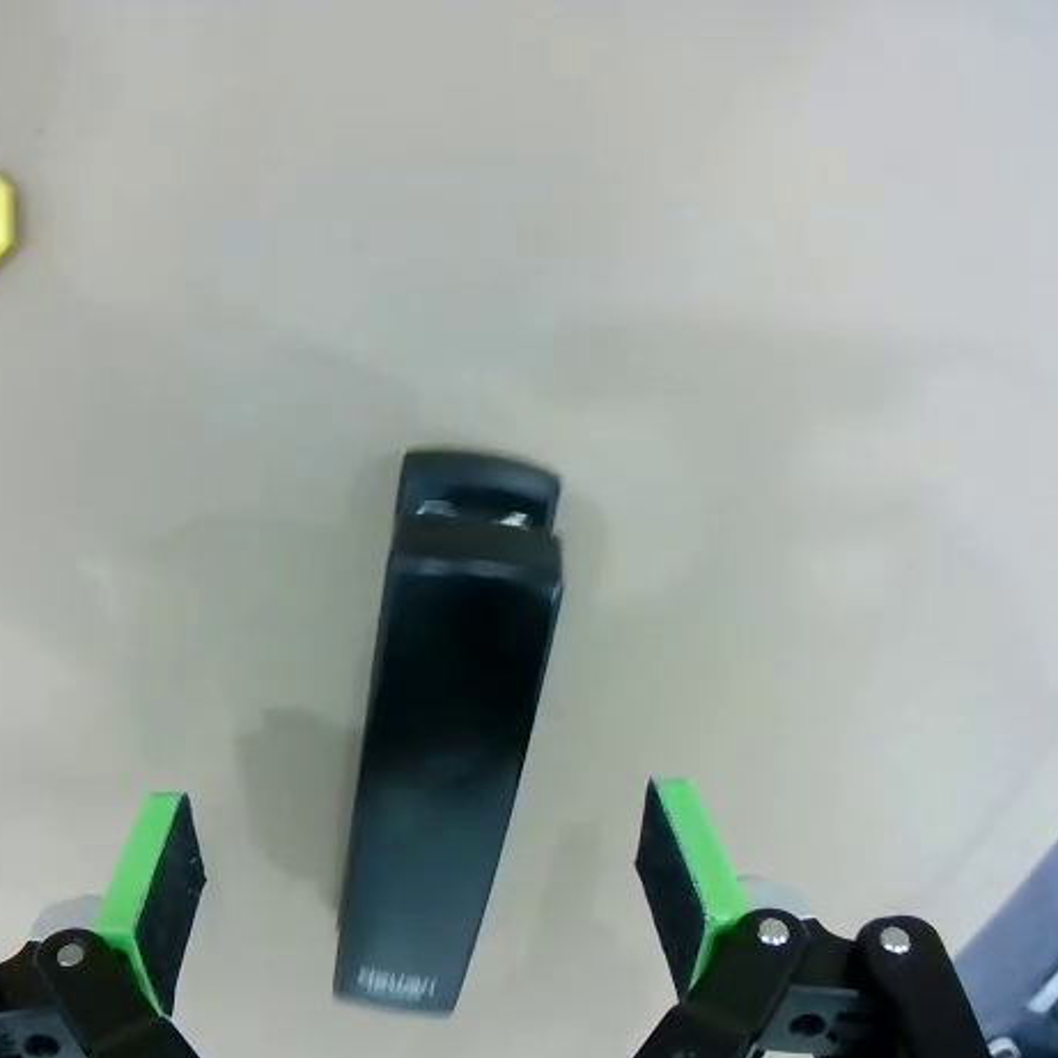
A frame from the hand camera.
The span of the black stapler from edge to edge is 0.027 m.
The black stapler lies at roughly 0.130 m from the camera.
